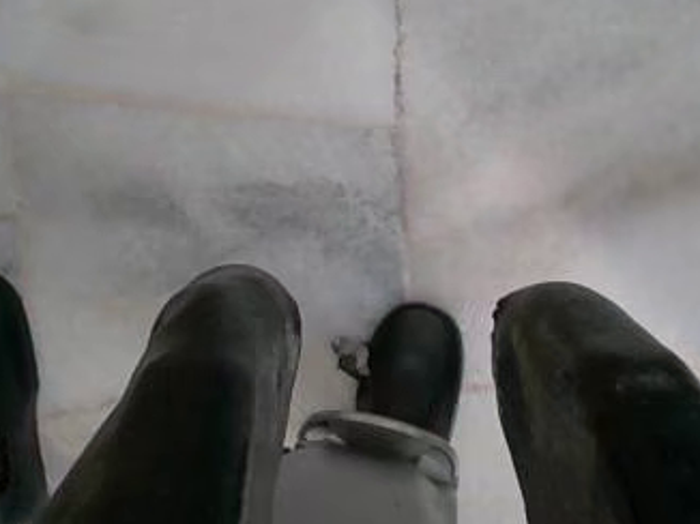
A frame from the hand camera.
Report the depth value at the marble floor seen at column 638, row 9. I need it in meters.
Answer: 0.612
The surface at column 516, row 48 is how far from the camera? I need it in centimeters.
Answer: 61.8
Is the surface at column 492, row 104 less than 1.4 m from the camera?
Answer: yes
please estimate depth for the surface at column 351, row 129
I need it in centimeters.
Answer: 62.9
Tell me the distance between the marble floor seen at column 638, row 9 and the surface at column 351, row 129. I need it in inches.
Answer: 8.7
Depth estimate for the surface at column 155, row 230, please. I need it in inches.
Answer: 25.3
